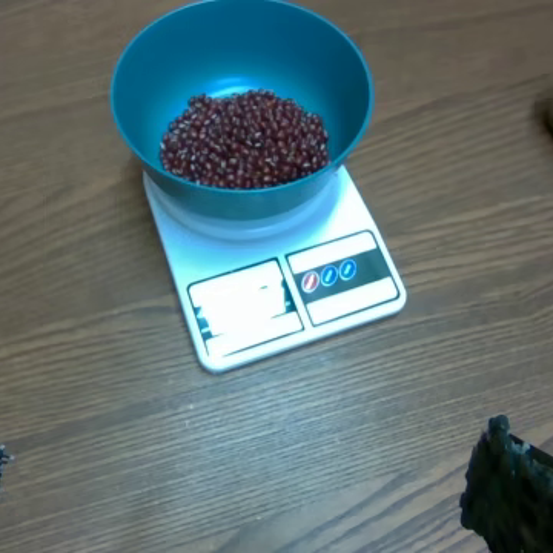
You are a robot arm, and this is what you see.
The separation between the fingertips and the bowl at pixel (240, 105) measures 334 mm.
